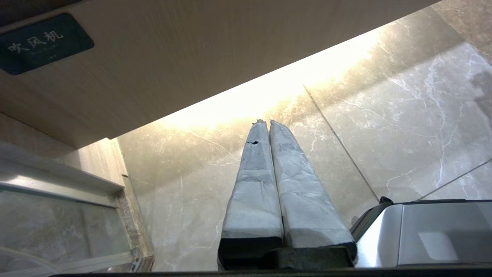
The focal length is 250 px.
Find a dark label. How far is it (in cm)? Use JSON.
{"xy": [42, 42], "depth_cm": 28.5}
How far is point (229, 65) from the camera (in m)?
0.47
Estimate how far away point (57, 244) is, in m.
0.38
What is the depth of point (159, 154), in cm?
70.3
